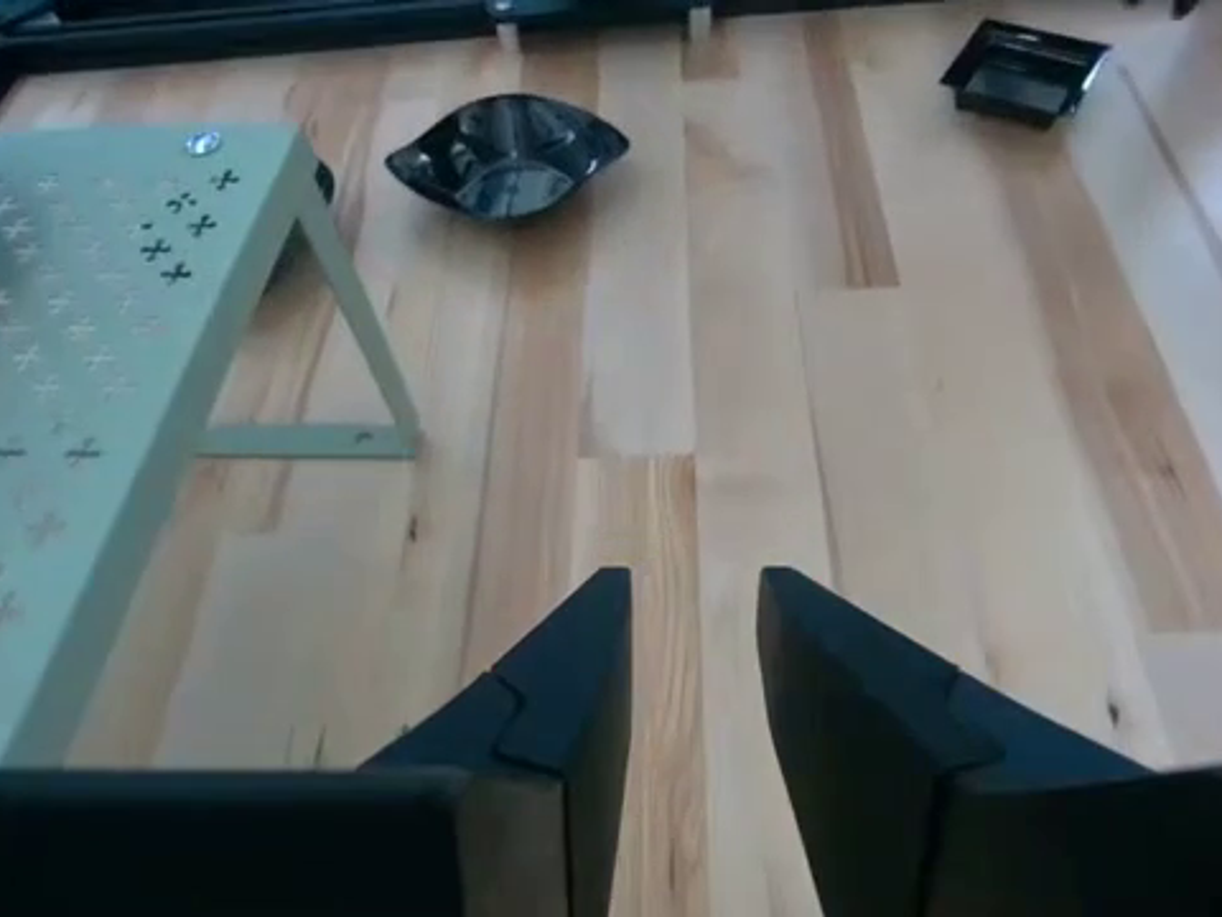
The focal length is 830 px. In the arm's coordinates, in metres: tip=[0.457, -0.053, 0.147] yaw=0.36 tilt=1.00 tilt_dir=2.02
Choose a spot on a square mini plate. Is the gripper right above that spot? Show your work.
Square mini plate: at (1022, 72)
Spot straight below the gripper: (738, 858)
Error right in the picture ~ 0.166 m
Error up in the picture ~ 0.340 m
Picture right, in the arm's axes = (cos(yaw), sin(yaw)) = (cos(0.36), sin(0.36)) = (0.936, 0.352)
Picture up, in the arm's axes = (-sin(yaw), cos(yaw)) = (-0.352, 0.936)
Move = error right * picture right + error up * picture up = 0.166 * (0.936, 0.352) + 0.340 * (-0.352, 0.936) = (0.036, 0.377) m
Goal = tip + move = (0.457, -0.053) + (0.036, 0.377) = (0.493, 0.324) m
Distance to move = sqrt(0.036**2 + 0.377**2) = 0.379 m
Lined up (within 0.02 m)? 0.379 >= 0.02, so no
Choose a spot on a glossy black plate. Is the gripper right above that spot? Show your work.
Glossy black plate: at (497, 164)
Spot straight below the gripper: (738, 858)
Error right in the picture ~ -0.085 m
Error up in the picture ~ 0.287 m
Picture right, in the arm's axes = (cos(yaw), sin(yaw)) = (cos(0.36), sin(0.36)) = (0.936, 0.352)
Picture up, in the arm's axes = (-sin(yaw), cos(yaw)) = (-0.352, 0.936)
Move = error right * picture right + error up * picture up = -0.085 * (0.936, 0.352) + 0.287 * (-0.352, 0.936) = (-0.181, 0.239) m
Goal = tip + move = (0.457, -0.053) + (-0.181, 0.239) = (0.276, 0.186) m
Distance to move = sqrt((-0.181)**2 + 0.239**2) = 0.300 m
Lined up (within 0.02 m)? 0.300 >= 0.02, so no
